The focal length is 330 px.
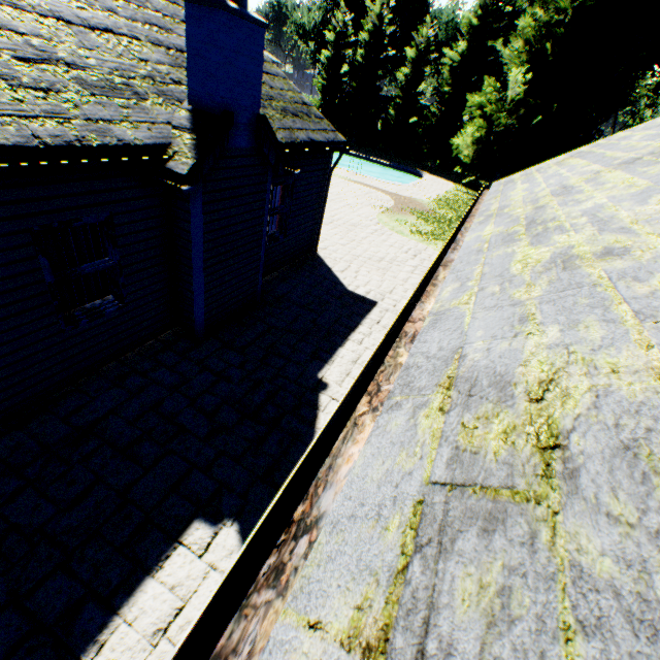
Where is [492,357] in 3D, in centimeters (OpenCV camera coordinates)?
(73, 12, 147)

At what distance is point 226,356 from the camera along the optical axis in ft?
21.3

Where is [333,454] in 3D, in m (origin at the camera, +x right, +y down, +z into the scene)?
(0.02, 0.55, 1.47)

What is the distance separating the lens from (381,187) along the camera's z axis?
23047 mm

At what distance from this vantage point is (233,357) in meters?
6.50

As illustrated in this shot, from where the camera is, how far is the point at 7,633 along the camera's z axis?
302cm

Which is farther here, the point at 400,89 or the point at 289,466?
the point at 400,89

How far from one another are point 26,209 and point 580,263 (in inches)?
213

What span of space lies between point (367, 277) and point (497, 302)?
29.1 feet

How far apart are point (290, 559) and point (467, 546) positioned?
2.03 feet

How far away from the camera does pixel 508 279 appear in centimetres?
222

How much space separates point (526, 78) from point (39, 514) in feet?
105

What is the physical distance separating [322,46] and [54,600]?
65.5 meters

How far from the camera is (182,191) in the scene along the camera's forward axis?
4496mm

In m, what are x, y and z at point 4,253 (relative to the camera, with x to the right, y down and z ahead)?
(-3.72, -0.88, 3.78)

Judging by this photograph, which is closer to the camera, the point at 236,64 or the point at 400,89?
the point at 236,64

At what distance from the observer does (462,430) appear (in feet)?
3.76

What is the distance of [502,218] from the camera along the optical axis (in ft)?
13.7

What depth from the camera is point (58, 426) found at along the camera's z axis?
4668 mm

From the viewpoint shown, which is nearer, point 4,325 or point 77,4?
point 4,325

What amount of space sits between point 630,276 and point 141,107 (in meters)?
5.85

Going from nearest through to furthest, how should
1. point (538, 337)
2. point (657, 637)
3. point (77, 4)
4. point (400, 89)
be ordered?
point (657, 637), point (538, 337), point (77, 4), point (400, 89)

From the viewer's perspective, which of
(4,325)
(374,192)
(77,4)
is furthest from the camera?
(374,192)
